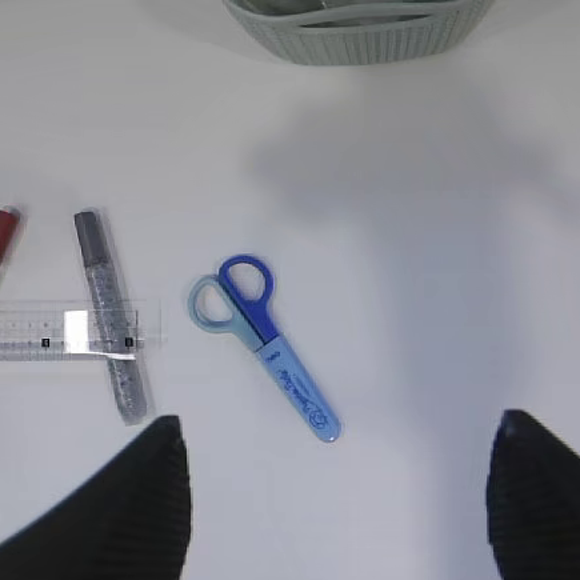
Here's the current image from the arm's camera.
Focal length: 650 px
To point the jaws dead-on at the pen holder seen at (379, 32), how much should they move horizontally and vertically in the tool frame (inches)? A rough figure will do. -> 1 to the right, 2 up
Along the approach axis, how far is the pen holder ahead of the jaws (inches)? A rough figure will do. Just the number. -> 10
How far off is the scissors seen at (251, 323) from the hand's fingertips (inches)? A rough figure will do. Just the number. -> 11
